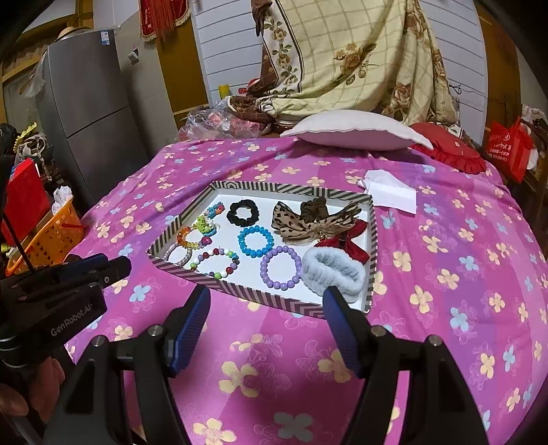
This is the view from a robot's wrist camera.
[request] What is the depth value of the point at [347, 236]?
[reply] Depth: 29.7 cm.
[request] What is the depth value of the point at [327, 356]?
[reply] Depth: 19.4 cm.
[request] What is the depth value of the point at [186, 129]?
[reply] Depth: 85.1 cm.
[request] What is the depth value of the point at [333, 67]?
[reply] Depth: 69.4 cm.
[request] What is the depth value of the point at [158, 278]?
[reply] Depth: 31.2 cm.
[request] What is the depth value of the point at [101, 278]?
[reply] Depth: 11.6 cm.
